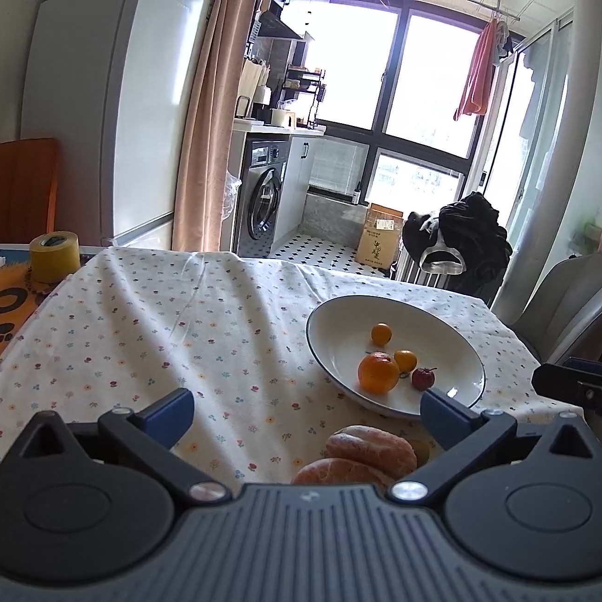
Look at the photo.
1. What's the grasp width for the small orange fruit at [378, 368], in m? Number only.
0.040
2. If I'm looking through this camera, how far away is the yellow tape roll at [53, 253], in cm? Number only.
36.9
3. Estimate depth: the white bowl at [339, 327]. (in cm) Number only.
40.0
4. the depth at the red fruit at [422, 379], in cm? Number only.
34.8
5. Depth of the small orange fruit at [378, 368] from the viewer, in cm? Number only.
32.3
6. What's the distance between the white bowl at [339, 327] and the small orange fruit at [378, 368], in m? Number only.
0.090
